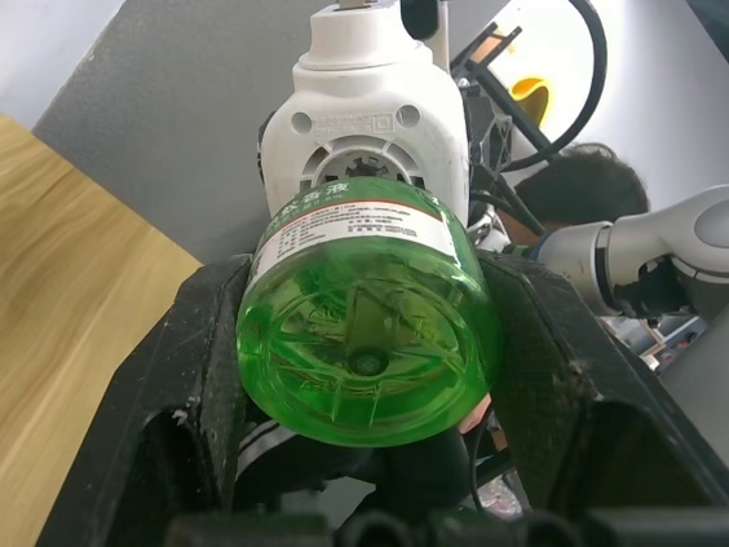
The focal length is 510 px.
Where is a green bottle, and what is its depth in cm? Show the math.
Position in the image: (370, 340)
Edges: (239, 312), (493, 312)
Size in pixels = 493 - 239 = 254 px
True size ≈ 3.9 cm
Depth = focal length * true size / size in pixels = 510 * 3.9 / 254 = 7.8 cm
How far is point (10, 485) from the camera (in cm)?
27.6
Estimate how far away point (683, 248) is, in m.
0.267
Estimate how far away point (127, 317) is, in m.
0.431
